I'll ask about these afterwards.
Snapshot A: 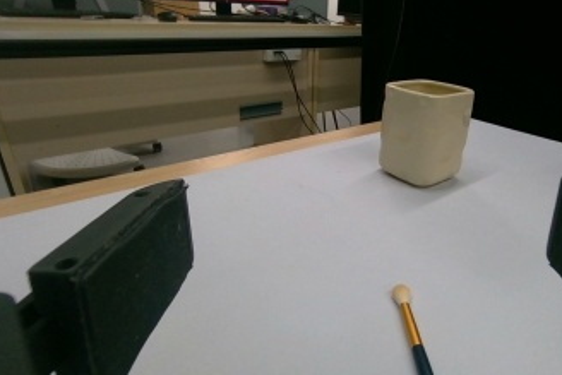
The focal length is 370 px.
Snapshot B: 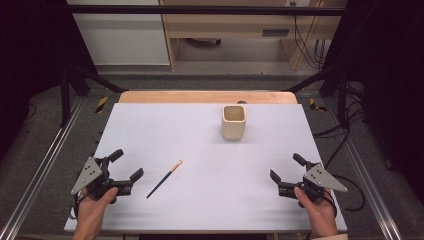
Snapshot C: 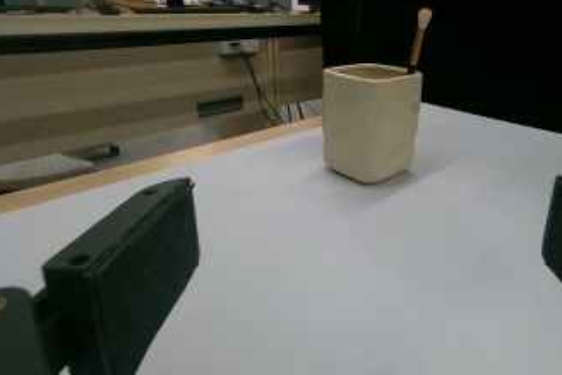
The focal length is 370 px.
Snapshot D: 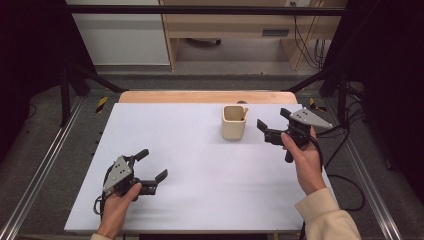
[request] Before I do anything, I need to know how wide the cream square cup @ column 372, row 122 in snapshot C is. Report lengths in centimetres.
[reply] 9.6 centimeters
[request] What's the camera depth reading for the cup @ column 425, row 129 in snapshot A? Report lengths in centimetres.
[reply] The cup @ column 425, row 129 in snapshot A sits about 39.6 centimeters away.
